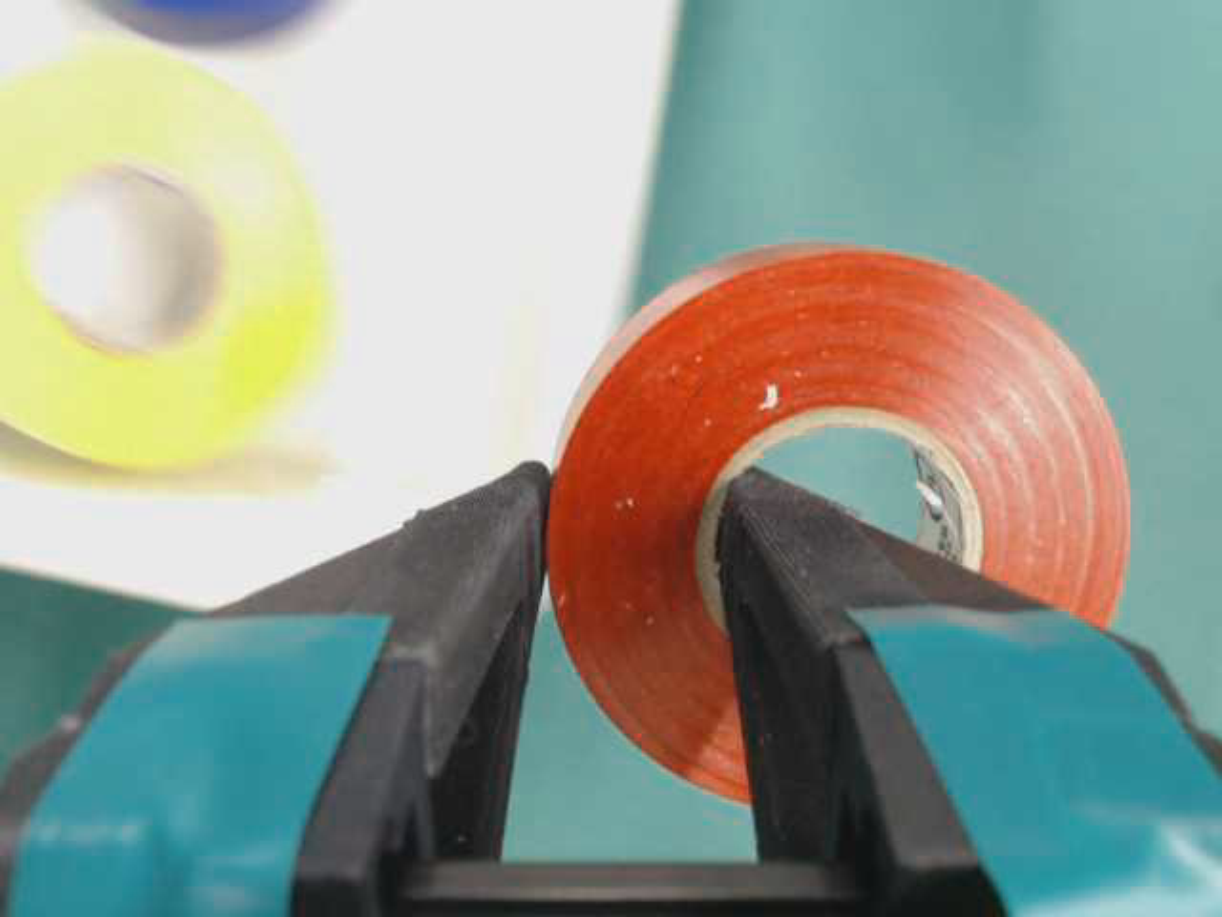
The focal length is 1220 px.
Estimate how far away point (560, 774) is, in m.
0.250
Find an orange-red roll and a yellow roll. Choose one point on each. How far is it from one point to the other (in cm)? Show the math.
Orange-red roll: at (791, 333), depth ≈ 13.5 cm
Yellow roll: at (121, 106), depth ≈ 21.7 cm
Offset across the image ≈ 11.7 cm
Depth offset = 21.7 - 13.5 = 8.2 cm
Distance = √(offset across the image² + depth offset²) = √(11.7² + 8.2²) = 14.3 cm
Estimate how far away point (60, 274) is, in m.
0.220
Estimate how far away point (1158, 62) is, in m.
0.268
